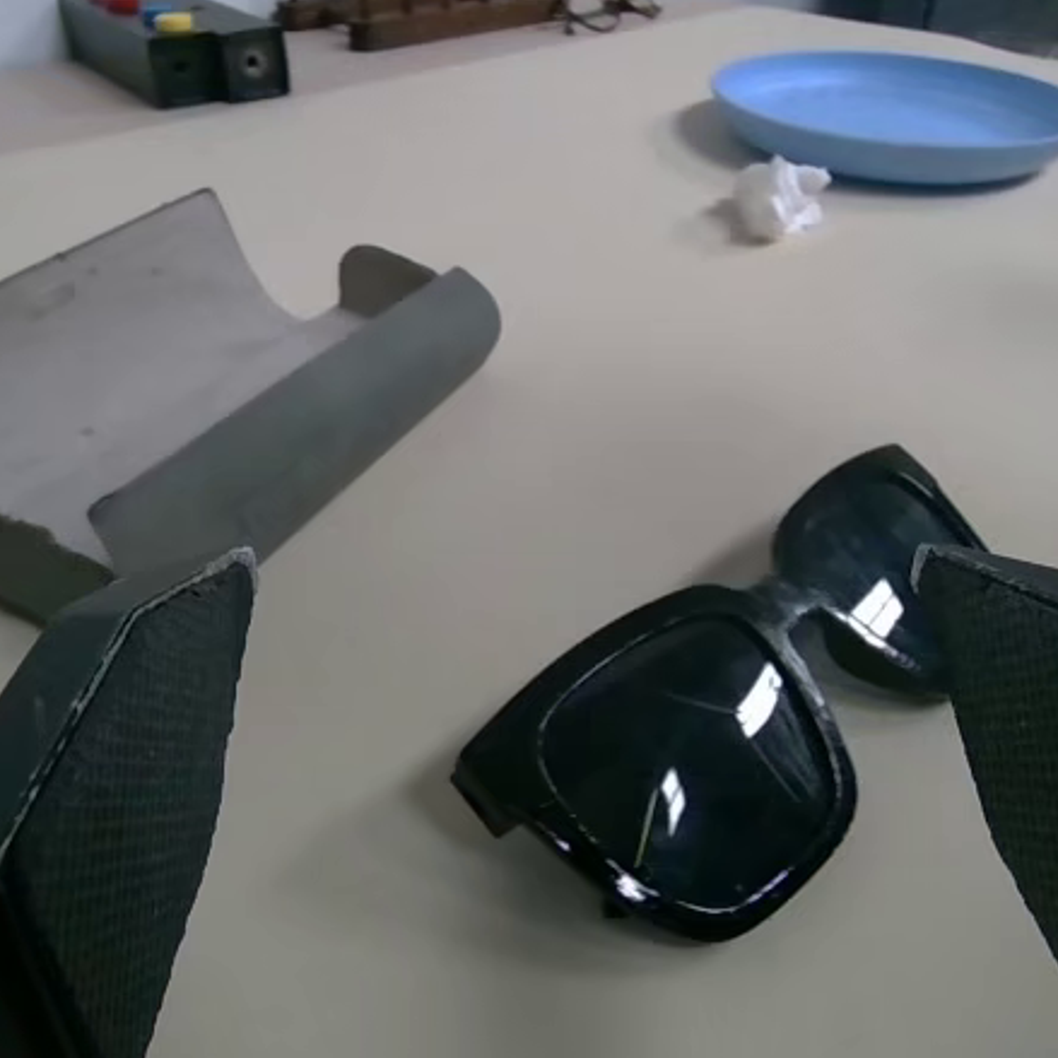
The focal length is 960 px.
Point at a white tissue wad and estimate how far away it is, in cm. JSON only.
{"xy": [774, 194], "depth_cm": 38.6}
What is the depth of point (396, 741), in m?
0.177
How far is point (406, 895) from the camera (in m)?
0.151
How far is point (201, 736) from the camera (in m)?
0.084
